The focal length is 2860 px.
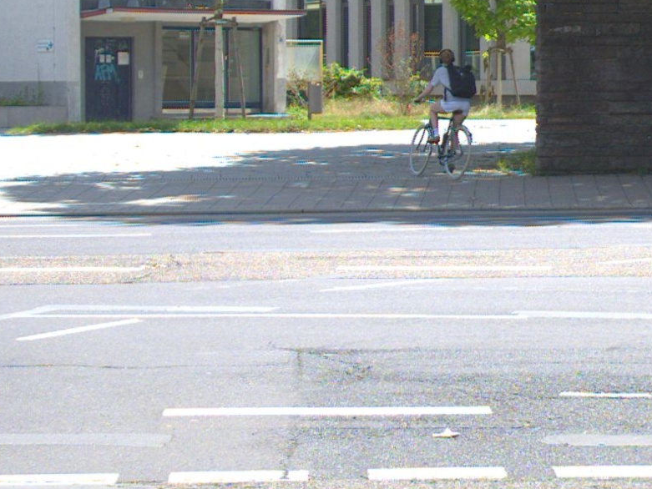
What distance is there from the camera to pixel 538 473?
35.0ft

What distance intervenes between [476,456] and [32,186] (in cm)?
2503

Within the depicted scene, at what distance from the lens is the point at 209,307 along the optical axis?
17293mm

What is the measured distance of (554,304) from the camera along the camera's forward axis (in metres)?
17.4

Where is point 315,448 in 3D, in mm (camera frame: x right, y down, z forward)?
(-39, 799, 11336)

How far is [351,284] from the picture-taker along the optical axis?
19.1m

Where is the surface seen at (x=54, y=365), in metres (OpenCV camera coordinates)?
(-1.36, 0.60, 14.56)

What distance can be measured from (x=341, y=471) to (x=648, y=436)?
1522mm

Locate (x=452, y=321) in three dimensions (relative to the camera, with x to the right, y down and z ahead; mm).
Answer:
(731, 444, 16586)

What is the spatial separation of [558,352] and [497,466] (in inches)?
170

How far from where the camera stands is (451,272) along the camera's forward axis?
65.0 ft

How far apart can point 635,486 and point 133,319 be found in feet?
22.8

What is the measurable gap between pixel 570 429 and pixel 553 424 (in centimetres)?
25

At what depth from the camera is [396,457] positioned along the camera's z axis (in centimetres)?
1099

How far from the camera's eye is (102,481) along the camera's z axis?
10598mm

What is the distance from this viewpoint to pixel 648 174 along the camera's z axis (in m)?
36.8

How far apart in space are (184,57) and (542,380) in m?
54.1

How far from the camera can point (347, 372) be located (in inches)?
559
